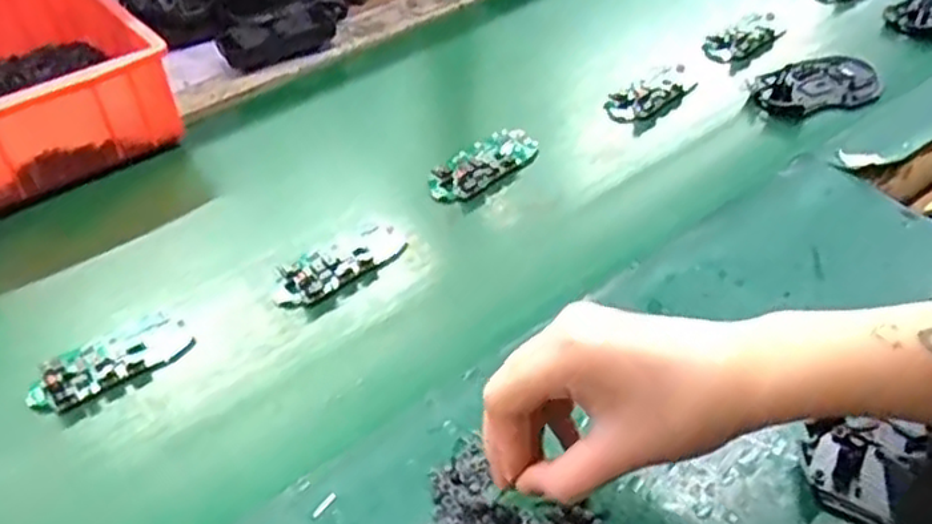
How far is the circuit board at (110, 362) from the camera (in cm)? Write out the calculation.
Endpoints: (24, 401), (189, 327)
True size ~ 11.2 cm
Apparent size = sqrt((189 - 24)**2 + (401 - 327)**2) = 181 px
Focal length ~ 840 px
Depth = focal length * true size / apparent size = 840 * 11.2 / 181 = 52.0 cm
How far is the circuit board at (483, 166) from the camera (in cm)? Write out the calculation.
Endpoints: (430, 197), (530, 136)
True size ~ 9.0 cm
Apparent size = sqrt((530 - 430)**2 + (197 - 136)**2) = 117 px
Depth = focal length * true size / apparent size = 840 * 9.0 / 117 = 64.6 cm
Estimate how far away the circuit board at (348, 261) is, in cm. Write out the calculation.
Endpoints: (273, 302), (401, 231)
True size ~ 10.0 cm
Apparent size = sqrt((401 - 273)**2 + (302 - 231)**2) = 146 px
Depth = focal length * true size / apparent size = 840 * 10.0 / 146 = 57.5 cm
